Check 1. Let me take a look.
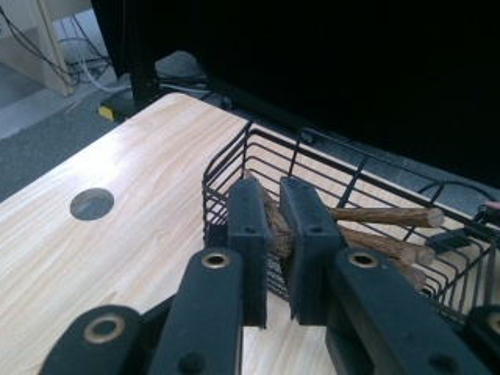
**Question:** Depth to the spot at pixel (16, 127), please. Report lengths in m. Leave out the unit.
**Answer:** 1.34

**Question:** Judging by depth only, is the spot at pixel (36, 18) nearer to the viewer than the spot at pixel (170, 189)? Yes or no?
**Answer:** No

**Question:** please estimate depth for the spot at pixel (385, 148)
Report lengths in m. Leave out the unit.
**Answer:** 1.23

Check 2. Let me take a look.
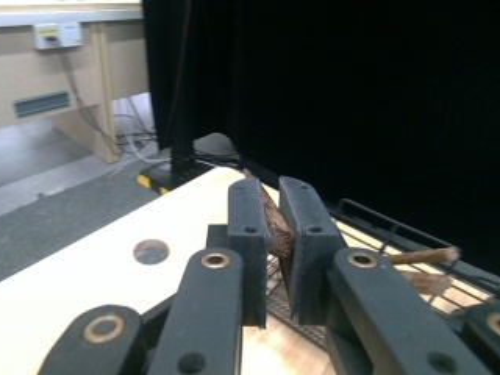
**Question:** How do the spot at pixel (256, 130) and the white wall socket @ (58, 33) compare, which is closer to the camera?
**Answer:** white wall socket @ (58, 33)

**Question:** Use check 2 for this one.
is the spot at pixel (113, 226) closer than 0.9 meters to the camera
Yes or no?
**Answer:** Yes

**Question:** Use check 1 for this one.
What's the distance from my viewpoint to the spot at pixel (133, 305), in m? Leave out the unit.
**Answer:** 0.31

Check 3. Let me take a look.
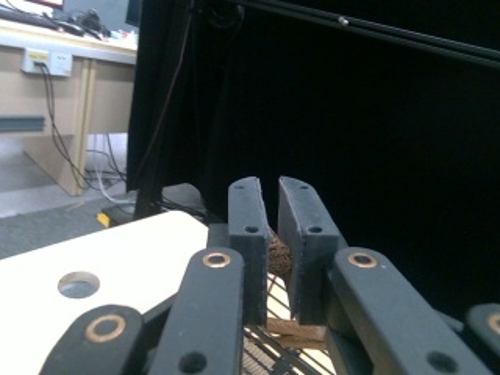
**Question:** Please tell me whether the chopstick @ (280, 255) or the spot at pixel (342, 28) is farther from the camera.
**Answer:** spot at pixel (342, 28)

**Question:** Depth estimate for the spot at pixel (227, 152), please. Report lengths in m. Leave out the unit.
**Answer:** 1.49

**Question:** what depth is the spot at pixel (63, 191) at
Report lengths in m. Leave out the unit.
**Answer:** 1.63

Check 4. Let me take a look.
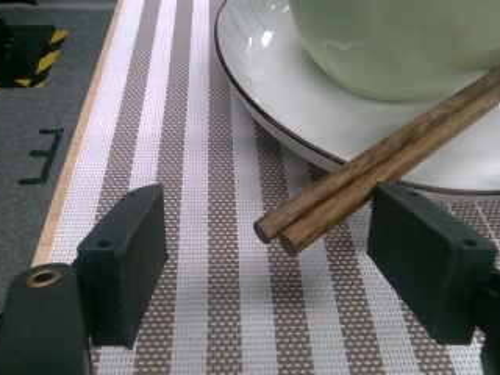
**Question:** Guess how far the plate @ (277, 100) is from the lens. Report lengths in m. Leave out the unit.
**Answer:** 0.17

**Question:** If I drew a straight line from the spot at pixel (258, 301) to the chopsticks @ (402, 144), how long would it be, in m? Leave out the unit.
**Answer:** 0.07

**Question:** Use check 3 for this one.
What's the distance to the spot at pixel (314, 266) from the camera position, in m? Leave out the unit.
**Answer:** 0.08

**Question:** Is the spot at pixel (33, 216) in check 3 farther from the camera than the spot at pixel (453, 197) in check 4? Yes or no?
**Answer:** Yes

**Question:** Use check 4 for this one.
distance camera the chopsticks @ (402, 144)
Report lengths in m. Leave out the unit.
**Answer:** 0.10

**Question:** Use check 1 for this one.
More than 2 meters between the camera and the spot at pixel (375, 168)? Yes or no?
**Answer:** No

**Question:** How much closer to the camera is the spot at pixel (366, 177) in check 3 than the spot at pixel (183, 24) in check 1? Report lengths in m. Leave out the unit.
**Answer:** 0.26

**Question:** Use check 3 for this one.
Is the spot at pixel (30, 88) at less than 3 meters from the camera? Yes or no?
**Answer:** Yes

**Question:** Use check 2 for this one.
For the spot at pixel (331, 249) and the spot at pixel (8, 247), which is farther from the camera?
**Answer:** spot at pixel (8, 247)

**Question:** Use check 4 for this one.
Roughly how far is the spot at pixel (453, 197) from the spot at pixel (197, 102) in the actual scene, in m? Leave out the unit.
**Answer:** 0.12

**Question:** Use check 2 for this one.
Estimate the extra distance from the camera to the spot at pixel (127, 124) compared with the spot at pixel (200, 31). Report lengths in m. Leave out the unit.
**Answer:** 0.66

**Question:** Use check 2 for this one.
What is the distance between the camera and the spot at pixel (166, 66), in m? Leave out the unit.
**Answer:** 1.37

